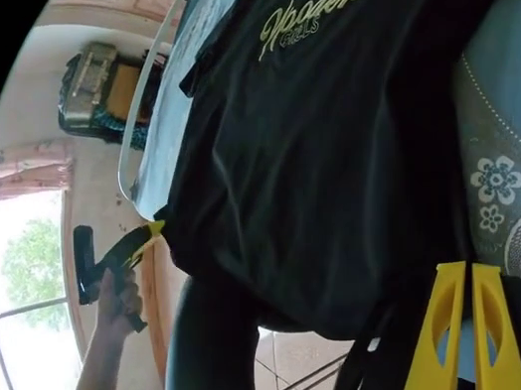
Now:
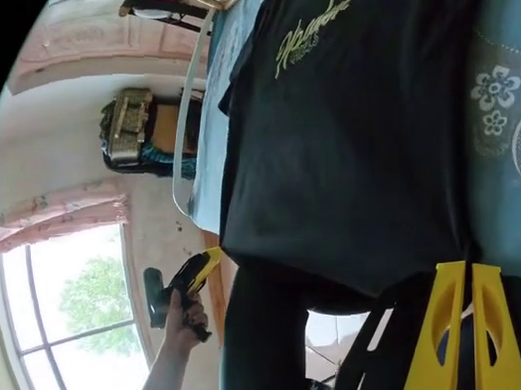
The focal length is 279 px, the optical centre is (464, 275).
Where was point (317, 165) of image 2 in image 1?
[287, 202]
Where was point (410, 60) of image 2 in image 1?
[409, 119]
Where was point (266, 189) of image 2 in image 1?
[224, 206]
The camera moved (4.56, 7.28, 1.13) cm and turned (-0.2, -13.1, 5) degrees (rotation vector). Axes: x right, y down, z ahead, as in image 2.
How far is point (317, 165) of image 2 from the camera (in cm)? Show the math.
Same point in image 1: (287, 202)
Lens distortion: too large to triangulate
Depth ≈ 32.8 cm
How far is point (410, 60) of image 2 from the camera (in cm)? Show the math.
Same point in image 1: (409, 119)
Lens distortion: too large to triangulate
Depth ≈ 22.9 cm
